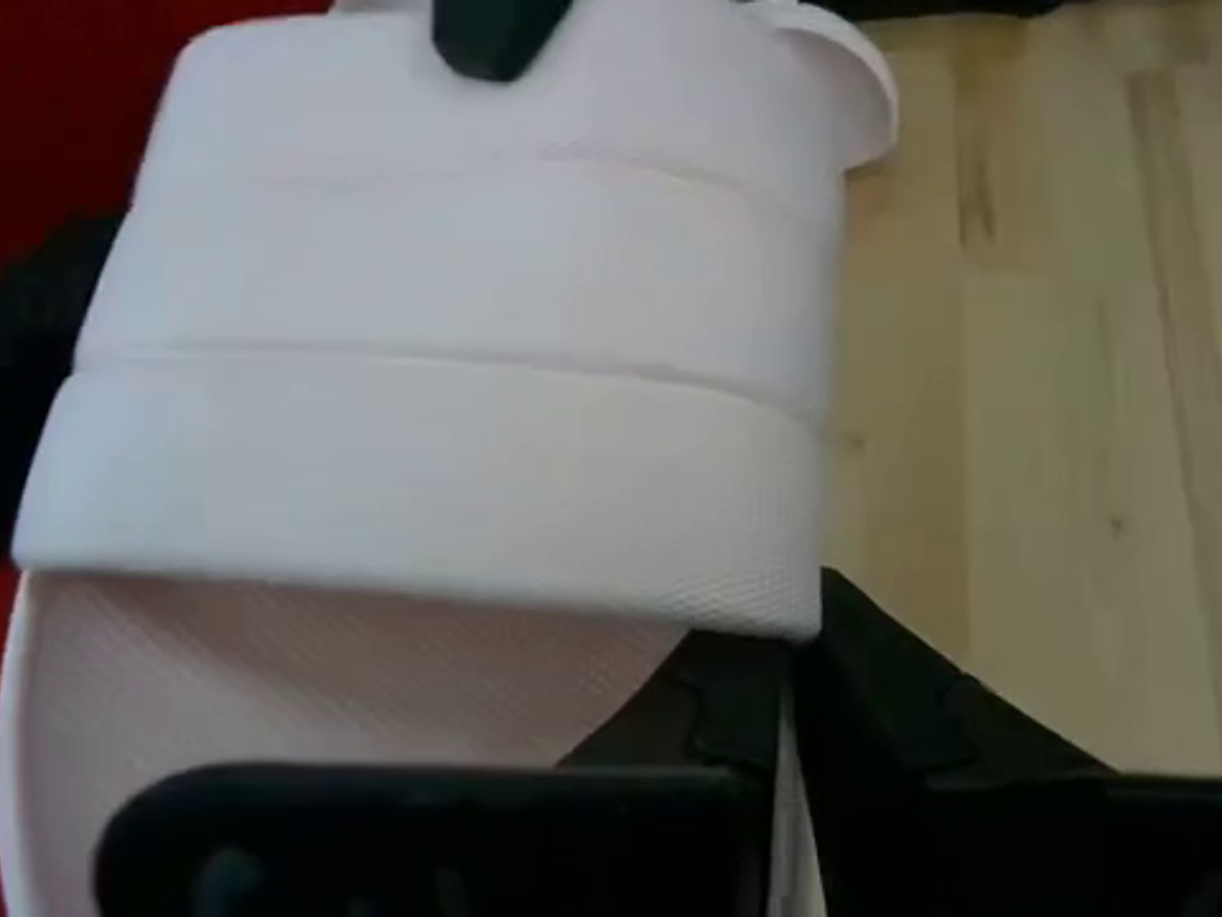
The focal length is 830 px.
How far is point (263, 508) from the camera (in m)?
0.086
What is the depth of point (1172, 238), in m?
0.412
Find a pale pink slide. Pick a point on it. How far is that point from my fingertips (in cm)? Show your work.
Where the fingertips would meet: at (778, 610), depth ≈ 11.0 cm
Pale pink slide: at (426, 467), depth ≈ 8.7 cm
Ahead = object depth - fingertip depth = 8.7 - 11.0 = -2.3 cm
Right of the fingertips ≈ -3.9 cm
Down from the fingertips ≈ -1.9 cm
Total distance = sqrt(ahead^2 + right^2 + down^2) = sqrt((-2.3)^2 + (-3.9)^2 + (-1.9)^2) = 4.9 cm
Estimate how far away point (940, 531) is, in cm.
37.3
